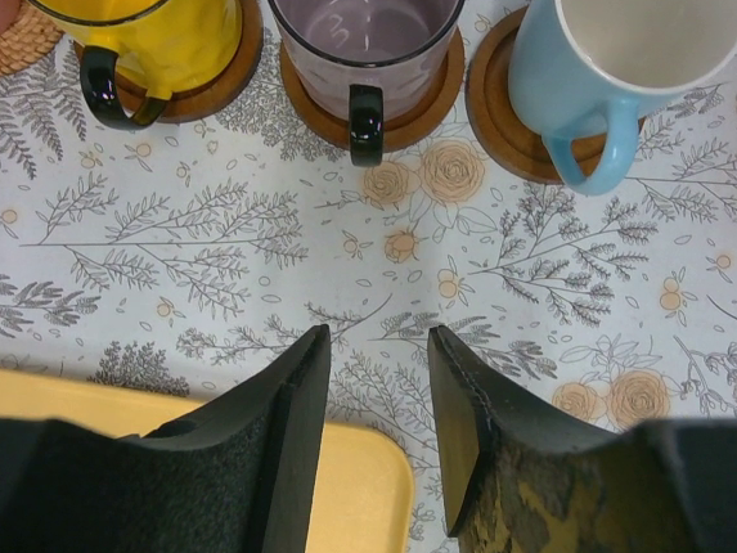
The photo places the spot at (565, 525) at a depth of 50 millimetres.
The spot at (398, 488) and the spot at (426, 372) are 70 millimetres apart.
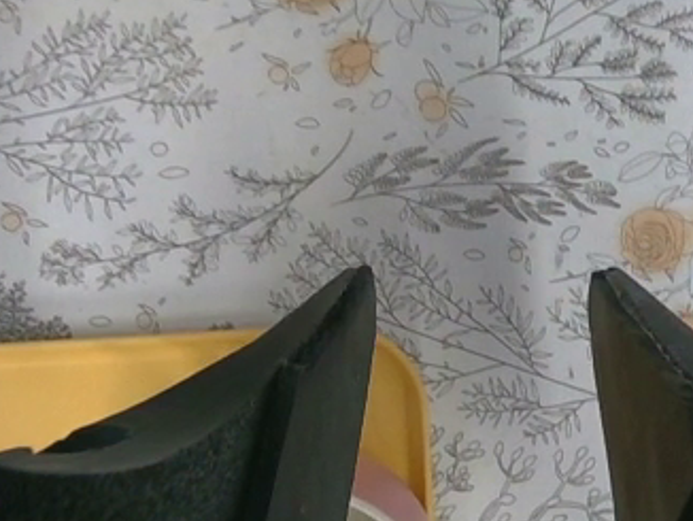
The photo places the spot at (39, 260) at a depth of 344 millimetres.
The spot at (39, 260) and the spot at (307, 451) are 268 millimetres apart.
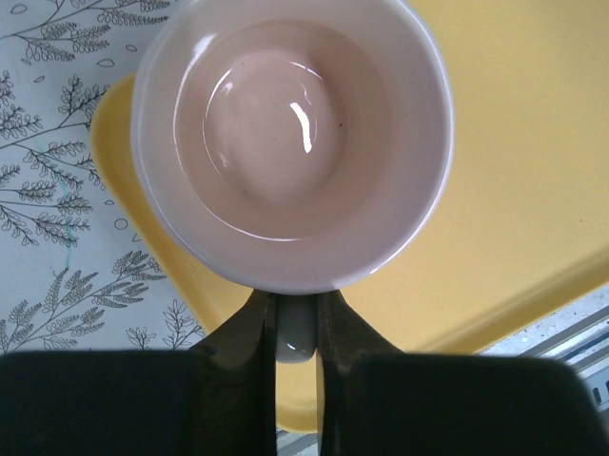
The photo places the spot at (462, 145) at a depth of 199 millimetres.
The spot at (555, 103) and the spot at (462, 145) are 57 millimetres apart.
